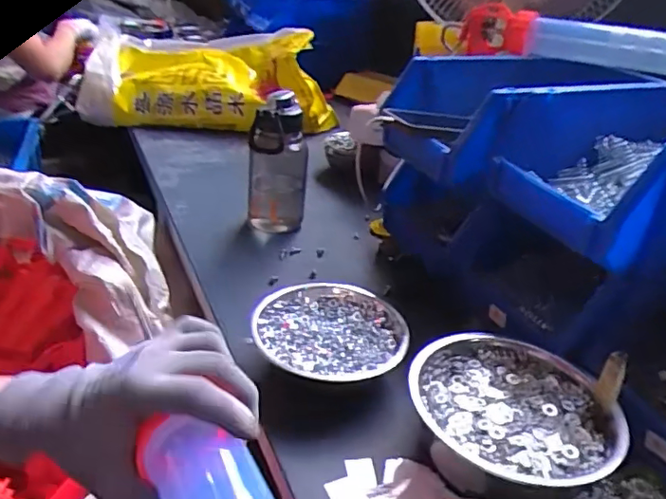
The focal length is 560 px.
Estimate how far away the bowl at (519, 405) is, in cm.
52.5
